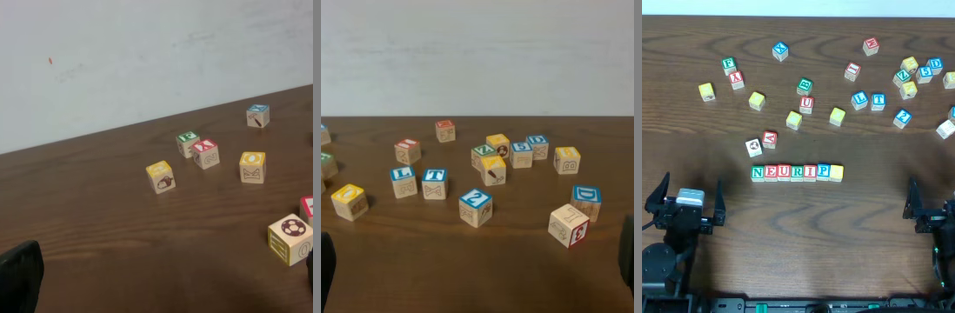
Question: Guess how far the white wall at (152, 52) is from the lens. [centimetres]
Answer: Its depth is about 55.3 centimeters.

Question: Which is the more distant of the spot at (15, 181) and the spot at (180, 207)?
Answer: The spot at (15, 181) is more distant.

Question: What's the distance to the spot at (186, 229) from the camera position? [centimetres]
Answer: About 32.8 centimeters.

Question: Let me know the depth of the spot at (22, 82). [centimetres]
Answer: Depth: 57.8 centimeters.

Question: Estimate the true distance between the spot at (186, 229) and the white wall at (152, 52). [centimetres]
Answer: 36.8 centimeters or so.

